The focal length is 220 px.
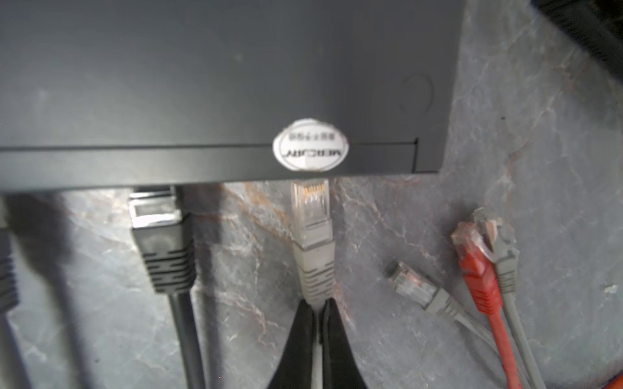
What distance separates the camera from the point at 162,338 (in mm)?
86

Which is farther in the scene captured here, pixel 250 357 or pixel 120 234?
pixel 250 357

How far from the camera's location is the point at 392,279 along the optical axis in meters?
0.103

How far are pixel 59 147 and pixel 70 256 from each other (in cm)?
4.7

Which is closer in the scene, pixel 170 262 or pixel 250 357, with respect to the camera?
pixel 170 262

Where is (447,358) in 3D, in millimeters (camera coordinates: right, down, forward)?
(80, 97, 132)

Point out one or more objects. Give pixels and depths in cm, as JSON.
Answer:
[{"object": "loose grey plug", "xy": [409, 284], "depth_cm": 9.9}, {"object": "marbled tabletop", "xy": [539, 135], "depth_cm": 10.7}, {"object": "red plug", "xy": [472, 256], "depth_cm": 10.0}, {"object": "black plug", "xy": [156, 219], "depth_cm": 6.2}, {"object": "round white sticker", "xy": [310, 144], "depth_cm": 5.7}, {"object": "switch", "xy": [202, 84], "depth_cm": 4.9}]

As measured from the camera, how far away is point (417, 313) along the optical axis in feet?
0.383

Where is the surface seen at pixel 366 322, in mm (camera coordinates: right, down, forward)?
(26, 63, 110)

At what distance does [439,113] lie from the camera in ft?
0.208

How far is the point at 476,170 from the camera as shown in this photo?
103 millimetres

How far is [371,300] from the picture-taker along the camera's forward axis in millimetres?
107

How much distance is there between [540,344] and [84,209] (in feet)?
0.869

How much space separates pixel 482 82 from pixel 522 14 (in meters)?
0.029

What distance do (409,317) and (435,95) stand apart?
10.6 cm

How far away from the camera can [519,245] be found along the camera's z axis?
0.123 m

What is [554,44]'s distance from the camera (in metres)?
0.097

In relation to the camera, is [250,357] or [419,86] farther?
[250,357]
